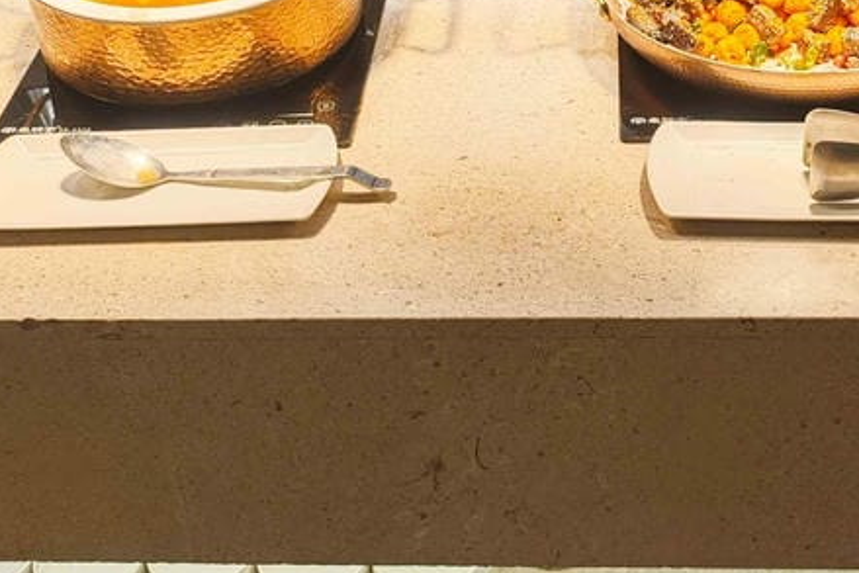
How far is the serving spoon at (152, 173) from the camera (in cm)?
118.8
